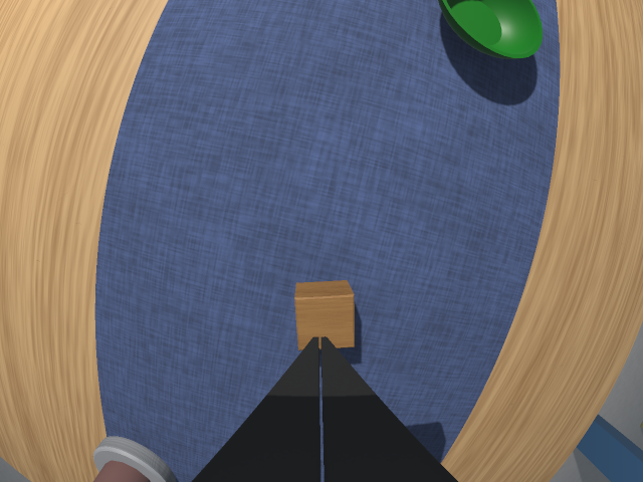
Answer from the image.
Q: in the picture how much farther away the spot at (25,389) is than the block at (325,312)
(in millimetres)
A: 34 mm
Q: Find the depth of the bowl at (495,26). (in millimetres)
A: 173 mm
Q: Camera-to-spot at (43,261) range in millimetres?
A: 184 mm
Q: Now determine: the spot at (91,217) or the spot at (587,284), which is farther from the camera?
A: the spot at (587,284)
